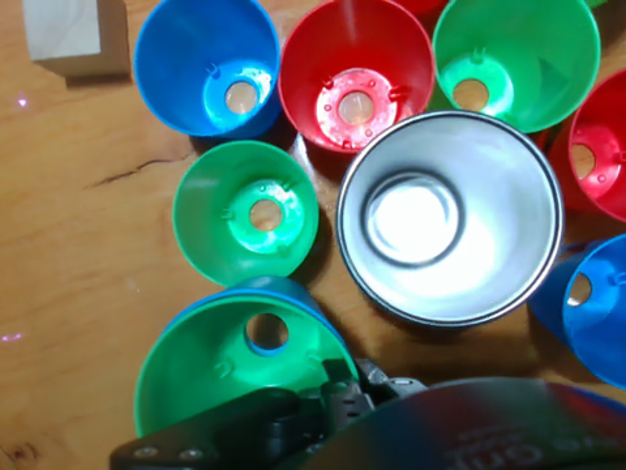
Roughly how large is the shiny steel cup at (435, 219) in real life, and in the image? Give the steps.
Real size ≈ 9.2 cm
Endpoints: (338, 219), (562, 219)
Apparent size = 562 − 338 = 224 px
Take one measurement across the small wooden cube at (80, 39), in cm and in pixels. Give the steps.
Real size ≈ 6.3 cm
Endpoints: (28, 39), (127, 39)
Apparent size = 127 − 28 = 99 px
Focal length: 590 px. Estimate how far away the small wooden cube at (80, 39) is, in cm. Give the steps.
Depth = focal length × real size ÷ apparent size = 590 × 6.3 ÷ 99 = 37.5 cm
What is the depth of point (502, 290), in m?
0.269
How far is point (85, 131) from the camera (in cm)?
40.9
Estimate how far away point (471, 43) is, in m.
0.359
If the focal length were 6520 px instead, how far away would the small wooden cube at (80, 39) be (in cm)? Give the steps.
Depth = focal length × real size ÷ apparent size = 6520 × 6.3 ÷ 99 = 414.9 cm
